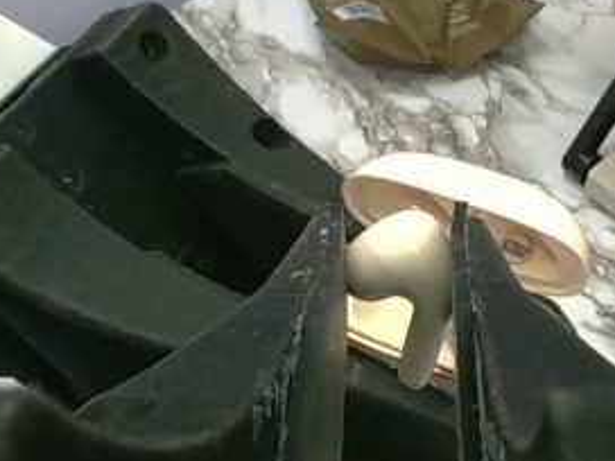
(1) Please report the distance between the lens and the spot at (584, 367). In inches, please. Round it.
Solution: 3 in from the camera.
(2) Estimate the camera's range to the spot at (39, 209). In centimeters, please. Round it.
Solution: The camera is 18 cm from the spot at (39, 209).
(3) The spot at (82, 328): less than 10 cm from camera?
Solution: No
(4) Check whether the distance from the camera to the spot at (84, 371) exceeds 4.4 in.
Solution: Yes
